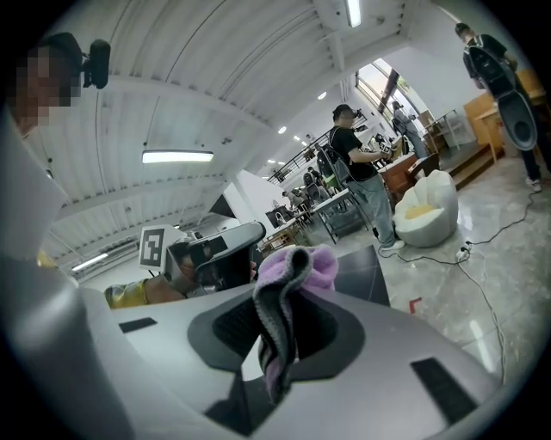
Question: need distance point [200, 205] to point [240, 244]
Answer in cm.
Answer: approx 497.7 centimeters

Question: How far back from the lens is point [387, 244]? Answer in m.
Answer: I'd estimate 1.206 meters.

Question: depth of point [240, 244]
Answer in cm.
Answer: It's about 16.3 centimeters away.

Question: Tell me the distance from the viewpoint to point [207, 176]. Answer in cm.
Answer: 313.9 centimeters, roughly.

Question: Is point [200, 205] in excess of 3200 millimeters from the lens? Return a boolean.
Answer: True

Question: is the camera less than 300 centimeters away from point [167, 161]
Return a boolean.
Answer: True

